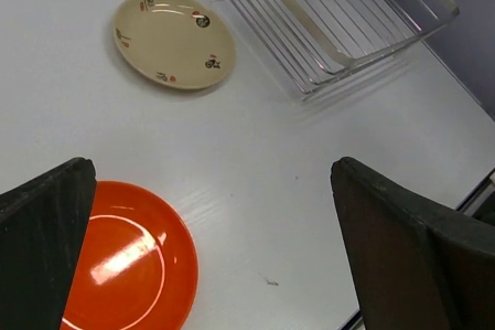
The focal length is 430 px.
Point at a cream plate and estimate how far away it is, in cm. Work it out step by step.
Pixel: (176, 42)
Edge pixels: (114, 20), (234, 60)
Span in pixels = √((234 - 114)² + (60 - 20)²) = 126 px
True span ≈ 15.1 cm
Distance = focal length · true span / span in pixels = 430 · 15.1 / 126 = 51.5 cm
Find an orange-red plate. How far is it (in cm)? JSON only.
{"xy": [135, 283], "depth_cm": 36.2}
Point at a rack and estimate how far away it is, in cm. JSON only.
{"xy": [329, 21], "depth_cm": 68.7}
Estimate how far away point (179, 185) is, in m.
0.43
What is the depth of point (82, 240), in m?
0.14
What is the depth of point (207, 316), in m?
0.38
